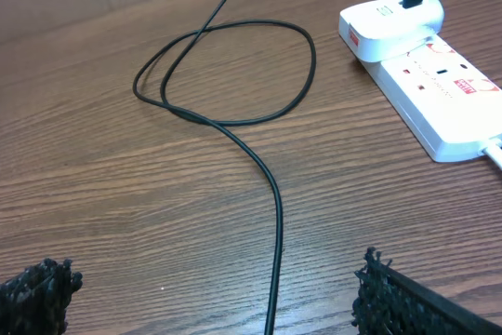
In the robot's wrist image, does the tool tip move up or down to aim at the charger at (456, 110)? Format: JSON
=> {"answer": "up"}
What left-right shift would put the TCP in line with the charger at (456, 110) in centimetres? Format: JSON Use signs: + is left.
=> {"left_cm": -17.1}
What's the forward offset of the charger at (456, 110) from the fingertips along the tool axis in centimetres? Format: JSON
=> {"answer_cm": 14.1}
